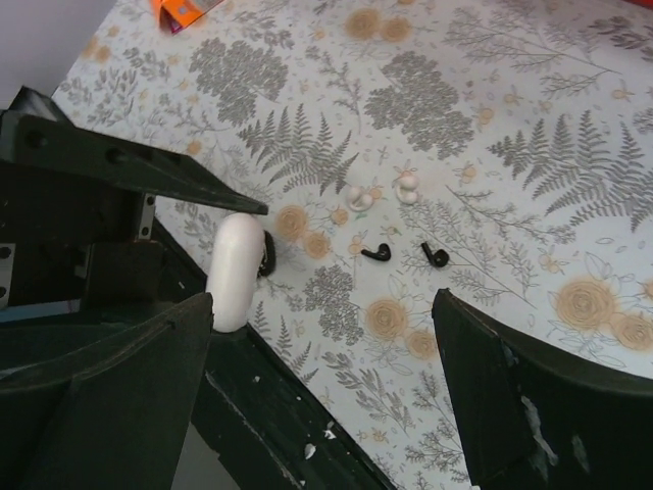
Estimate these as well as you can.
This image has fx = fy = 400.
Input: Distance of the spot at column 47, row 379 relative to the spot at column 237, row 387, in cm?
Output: 39.9cm
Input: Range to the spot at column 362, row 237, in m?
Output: 0.413m
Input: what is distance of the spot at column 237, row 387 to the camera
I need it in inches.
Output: 17.4in
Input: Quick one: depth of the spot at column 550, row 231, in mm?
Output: 354mm
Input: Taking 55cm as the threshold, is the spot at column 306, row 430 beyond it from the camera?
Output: no
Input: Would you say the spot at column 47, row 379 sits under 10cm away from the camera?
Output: yes
